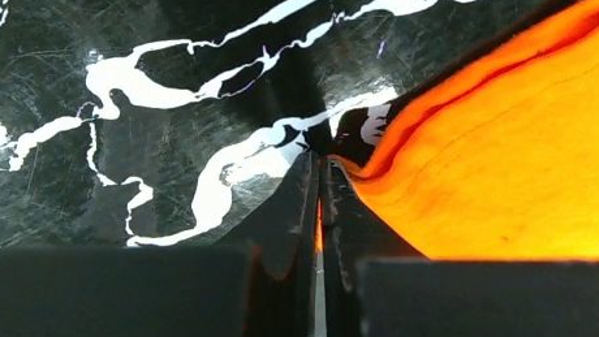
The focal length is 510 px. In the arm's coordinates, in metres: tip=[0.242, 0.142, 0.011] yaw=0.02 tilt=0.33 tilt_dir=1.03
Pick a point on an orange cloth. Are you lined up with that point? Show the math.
Orange cloth: pixel (584, 142)
Going straight down, the gripper lands at: (320, 169)
Offset right in the image ≈ 0.081 m
Offset up in the image ≈ 0.002 m
Image right, in the arm's axes = (cos(yaw), sin(yaw)) = (cos(0.02), sin(0.02)) = (1.000, 0.020)
Image up, in the arm's axes = (-sin(yaw), cos(yaw)) = (-0.020, 1.000)
Move = offset right × image right + offset up × image up = 0.081 × (1.000, 0.020) + 0.002 × (-0.020, 1.000) = (0.081, 0.004) m
New position = tip + move = (0.242, 0.142) + (0.081, 0.004) = (0.323, 0.146) m
Length of the move = √(0.081² + 0.004²) = 0.081 m
Lined up (within 0.02 m)? 0.081 ≥ 0.02, so no
